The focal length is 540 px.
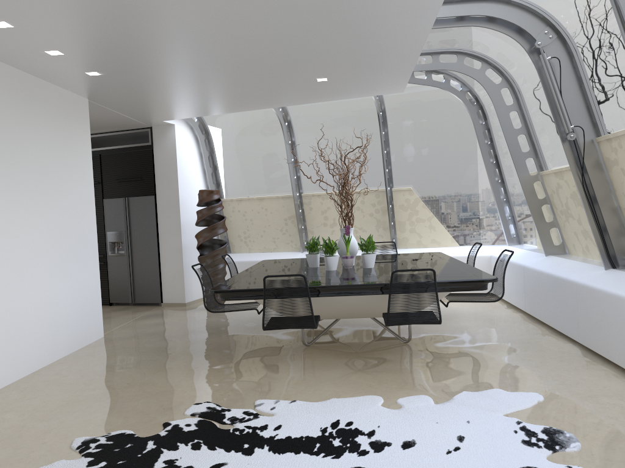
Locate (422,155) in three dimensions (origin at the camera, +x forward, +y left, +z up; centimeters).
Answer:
(846, -172, 124)

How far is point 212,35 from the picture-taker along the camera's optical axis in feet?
14.7

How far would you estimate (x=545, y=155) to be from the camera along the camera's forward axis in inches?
246

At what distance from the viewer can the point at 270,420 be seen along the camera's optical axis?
361 cm

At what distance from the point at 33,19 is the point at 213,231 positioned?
4.44 meters

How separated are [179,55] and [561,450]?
435 centimetres

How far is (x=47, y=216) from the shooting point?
5553 mm

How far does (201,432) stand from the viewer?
3.46 metres

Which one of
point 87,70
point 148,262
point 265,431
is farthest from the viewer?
point 148,262

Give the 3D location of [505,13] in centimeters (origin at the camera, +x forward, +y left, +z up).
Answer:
(486, -174, 199)

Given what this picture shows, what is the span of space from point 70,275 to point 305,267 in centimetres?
260

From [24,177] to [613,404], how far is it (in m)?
5.29

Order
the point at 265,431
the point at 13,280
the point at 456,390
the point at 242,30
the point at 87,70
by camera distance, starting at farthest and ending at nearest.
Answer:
the point at 87,70
the point at 13,280
the point at 242,30
the point at 456,390
the point at 265,431

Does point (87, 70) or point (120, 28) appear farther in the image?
point (87, 70)

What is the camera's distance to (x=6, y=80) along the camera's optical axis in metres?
4.98

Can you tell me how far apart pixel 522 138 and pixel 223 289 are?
4344 millimetres

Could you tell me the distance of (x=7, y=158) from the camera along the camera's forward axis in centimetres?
494

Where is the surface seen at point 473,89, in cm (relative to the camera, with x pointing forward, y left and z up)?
(767, -229, 205)

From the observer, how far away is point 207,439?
335 centimetres

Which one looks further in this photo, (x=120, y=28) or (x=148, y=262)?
(x=148, y=262)

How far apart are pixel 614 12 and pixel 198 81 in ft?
13.4

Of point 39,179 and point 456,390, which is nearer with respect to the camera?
point 456,390

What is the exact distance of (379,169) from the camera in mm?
8732
